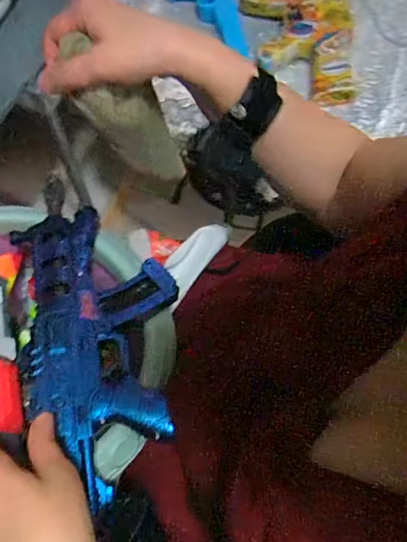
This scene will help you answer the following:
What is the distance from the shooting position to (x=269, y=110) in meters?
0.413

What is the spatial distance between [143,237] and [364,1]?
51.8 centimetres

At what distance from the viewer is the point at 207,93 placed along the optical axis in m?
0.400

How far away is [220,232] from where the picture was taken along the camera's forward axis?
1.817ft

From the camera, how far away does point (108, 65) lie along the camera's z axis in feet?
1.251

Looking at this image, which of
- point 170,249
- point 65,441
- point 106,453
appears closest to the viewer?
point 65,441

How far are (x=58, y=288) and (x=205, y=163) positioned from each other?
187 millimetres

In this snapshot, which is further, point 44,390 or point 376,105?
point 376,105

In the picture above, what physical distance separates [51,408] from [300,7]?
65.3 cm

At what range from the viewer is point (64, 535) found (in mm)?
251

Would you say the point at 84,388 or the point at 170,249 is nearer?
the point at 84,388

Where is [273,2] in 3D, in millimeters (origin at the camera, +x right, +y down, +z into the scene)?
(103, -394, 714)

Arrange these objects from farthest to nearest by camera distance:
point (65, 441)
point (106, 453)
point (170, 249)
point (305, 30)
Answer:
1. point (305, 30)
2. point (170, 249)
3. point (106, 453)
4. point (65, 441)

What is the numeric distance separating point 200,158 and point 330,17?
380 mm

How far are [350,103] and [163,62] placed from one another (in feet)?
1.118

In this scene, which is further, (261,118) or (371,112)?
(371,112)

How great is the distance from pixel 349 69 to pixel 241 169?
30.6cm

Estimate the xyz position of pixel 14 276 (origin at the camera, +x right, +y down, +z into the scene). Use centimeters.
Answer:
(-20.4, 0.7, 48.8)

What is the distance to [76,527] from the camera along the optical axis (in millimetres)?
259

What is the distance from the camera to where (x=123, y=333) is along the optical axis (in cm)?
41.1

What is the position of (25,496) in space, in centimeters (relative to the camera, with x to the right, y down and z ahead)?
(-10.6, 13.5, 25.5)

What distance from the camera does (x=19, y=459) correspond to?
1.112 feet

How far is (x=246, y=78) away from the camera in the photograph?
403 millimetres
